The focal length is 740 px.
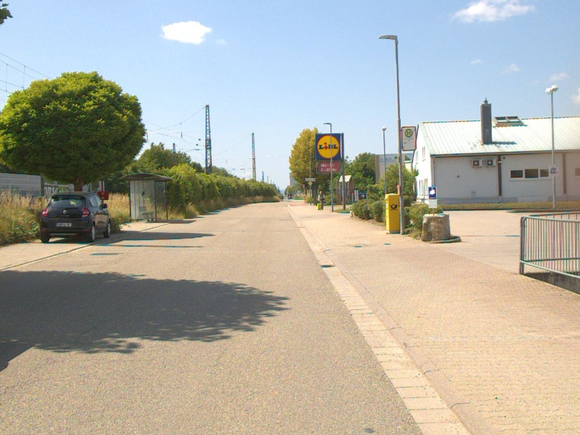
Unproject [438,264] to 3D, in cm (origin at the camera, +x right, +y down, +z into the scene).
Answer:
(296, 90, 1478)

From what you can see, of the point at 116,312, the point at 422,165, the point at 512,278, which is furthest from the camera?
the point at 422,165

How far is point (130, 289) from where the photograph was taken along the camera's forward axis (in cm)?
1171

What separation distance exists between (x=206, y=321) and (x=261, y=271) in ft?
18.3

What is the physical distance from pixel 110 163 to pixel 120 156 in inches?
25.3

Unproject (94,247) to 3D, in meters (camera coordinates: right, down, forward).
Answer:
(-5.54, 0.81, 20.90)

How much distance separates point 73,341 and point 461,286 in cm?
629

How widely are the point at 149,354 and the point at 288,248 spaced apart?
13413 mm

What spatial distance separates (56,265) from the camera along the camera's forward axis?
1611cm

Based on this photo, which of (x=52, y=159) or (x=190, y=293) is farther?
(x=52, y=159)

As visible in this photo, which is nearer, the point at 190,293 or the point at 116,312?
the point at 116,312

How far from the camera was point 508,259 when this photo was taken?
15508 mm

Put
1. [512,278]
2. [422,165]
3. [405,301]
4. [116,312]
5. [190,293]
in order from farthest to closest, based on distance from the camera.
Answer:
[422,165], [512,278], [190,293], [405,301], [116,312]

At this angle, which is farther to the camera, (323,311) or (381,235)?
(381,235)

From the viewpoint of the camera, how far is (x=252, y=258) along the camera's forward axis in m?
17.5

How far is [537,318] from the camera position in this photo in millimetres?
8736

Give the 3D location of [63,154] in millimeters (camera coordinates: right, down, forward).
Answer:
(-8165, -2159, 26552)

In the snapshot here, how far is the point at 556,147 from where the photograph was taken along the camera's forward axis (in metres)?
57.9

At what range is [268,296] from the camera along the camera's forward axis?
1097cm

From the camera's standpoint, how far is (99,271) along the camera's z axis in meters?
14.6

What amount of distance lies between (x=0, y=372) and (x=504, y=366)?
4373mm

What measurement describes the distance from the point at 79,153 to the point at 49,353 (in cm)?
2050

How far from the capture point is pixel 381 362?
6747 mm
